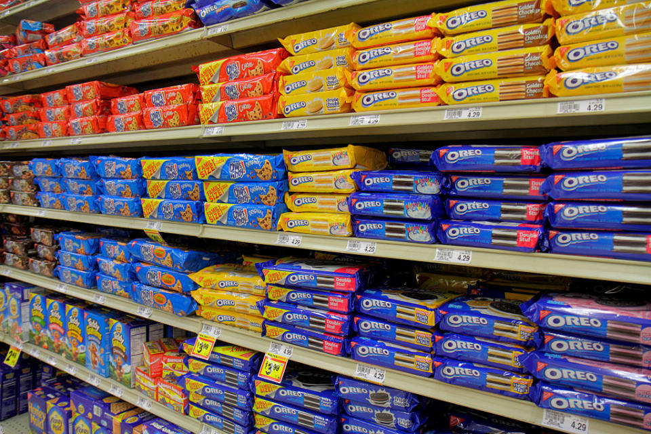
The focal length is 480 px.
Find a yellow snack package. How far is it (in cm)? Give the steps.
Position in the image: (497, 64)
Edge pixels: (436, 71), (553, 57)
Size in the image = √((553 − 436)² + (71 − 57)²) = 118 px
Real size ≈ 22.0 cm
Depth = focal length × real size ÷ size in the image = 480 × 22.0 ÷ 118 = 89.5 cm
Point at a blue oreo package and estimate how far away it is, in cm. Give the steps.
Position in the image: (487, 158)
Edge pixels: (432, 158), (539, 159)
Size in the image = √((539 − 432)² + (159 − 158)²) = 107 px
Real size ≈ 20.8 cm
Depth = focal length × real size ÷ size in the image = 480 × 20.8 ÷ 107 = 93.3 cm
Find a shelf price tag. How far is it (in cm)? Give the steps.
Position in the image: (581, 106)
Edge pixels: (557, 108), (605, 104)
Size in the image = √((605 − 557)² + (108 − 104)²) = 48 px
Real size ≈ 8.1 cm
Depth = focal length × real size ÷ size in the image = 480 × 8.1 ÷ 48 = 81.0 cm
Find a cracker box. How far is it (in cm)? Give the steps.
Position in the image: (126, 348)
Edge pixels: (122, 383), (129, 319)
Size in the image = √((129 − 122)² + (383 − 319)²) = 64 px
Real size ≈ 21.2 cm
Depth = focal length × real size ÷ size in the image = 480 × 21.2 ÷ 64 = 159.0 cm
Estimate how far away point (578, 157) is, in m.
0.841
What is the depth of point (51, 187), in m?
1.823
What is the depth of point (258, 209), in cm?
119.8
